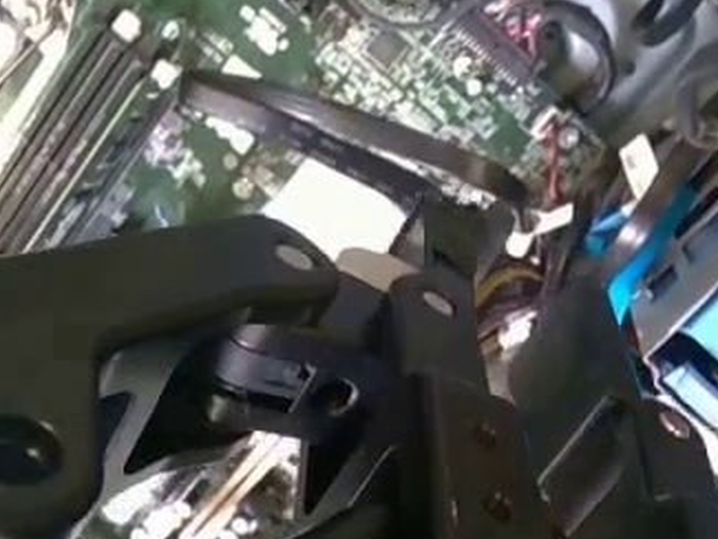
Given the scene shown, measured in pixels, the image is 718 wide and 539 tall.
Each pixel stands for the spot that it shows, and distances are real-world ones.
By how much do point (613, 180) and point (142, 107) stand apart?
176 millimetres

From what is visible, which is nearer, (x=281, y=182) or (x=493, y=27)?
(x=493, y=27)

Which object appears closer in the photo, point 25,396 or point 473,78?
point 25,396

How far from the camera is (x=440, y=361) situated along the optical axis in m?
0.105

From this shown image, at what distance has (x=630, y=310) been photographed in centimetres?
24.0

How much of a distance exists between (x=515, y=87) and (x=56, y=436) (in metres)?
0.274

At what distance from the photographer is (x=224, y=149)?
1.149ft

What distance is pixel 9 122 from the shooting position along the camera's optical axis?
1.184 feet

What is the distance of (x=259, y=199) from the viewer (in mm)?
352

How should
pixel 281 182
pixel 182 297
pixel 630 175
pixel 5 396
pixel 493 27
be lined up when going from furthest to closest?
pixel 281 182 > pixel 493 27 > pixel 630 175 > pixel 182 297 > pixel 5 396

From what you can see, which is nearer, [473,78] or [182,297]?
[182,297]

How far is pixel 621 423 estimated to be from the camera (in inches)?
4.43

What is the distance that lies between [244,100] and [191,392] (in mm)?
121

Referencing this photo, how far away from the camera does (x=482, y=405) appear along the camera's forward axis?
95mm

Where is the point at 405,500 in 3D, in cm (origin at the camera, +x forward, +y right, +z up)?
(8.4, 0.5, -2.2)

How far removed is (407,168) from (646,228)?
0.219 feet

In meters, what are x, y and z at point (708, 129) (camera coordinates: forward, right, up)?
(0.190, 0.078, 0.032)

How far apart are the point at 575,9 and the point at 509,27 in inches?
0.95

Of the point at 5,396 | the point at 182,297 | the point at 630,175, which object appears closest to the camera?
the point at 5,396

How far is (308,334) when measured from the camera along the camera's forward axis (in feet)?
0.334

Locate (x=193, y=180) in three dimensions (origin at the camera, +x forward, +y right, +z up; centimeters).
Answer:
(35.6, -6.4, 3.5)

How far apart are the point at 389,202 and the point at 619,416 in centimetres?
23.0

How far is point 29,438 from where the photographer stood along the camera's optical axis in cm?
7.2
